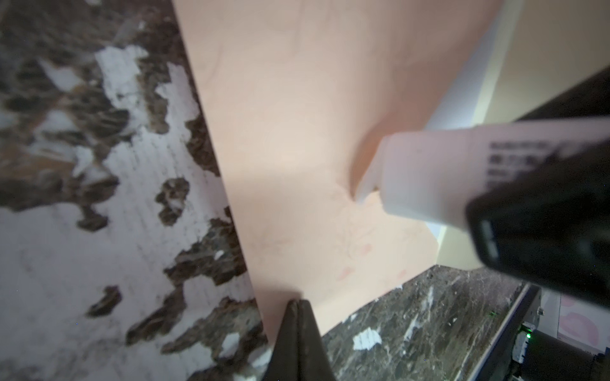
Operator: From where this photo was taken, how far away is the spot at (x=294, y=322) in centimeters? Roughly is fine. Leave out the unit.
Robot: 8
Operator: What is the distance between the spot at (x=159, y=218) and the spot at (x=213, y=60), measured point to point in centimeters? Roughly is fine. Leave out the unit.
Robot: 5
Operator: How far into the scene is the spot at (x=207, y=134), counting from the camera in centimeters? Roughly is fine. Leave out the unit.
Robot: 7
